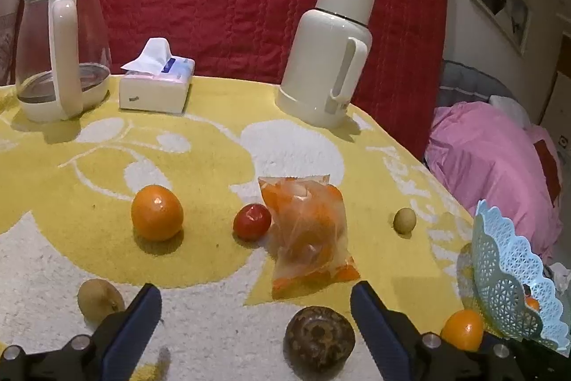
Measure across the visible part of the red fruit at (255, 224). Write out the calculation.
Physical span ≈ 2.6 cm
Edges: (236, 214), (267, 231)
Span in the image = √((267 − 236)² + (231 − 214)²) = 35 px
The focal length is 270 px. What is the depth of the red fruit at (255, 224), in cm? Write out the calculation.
Depth = focal length × physical span ÷ span in the image = 270 × 2.6 ÷ 35 = 20.1 cm
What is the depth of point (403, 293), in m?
0.20
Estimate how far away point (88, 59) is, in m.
0.27
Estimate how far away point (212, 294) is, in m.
0.17
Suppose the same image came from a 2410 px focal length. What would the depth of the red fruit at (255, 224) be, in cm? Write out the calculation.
Depth = focal length × physical span ÷ span in the image = 2410 × 2.6 ÷ 35 = 179.0 cm
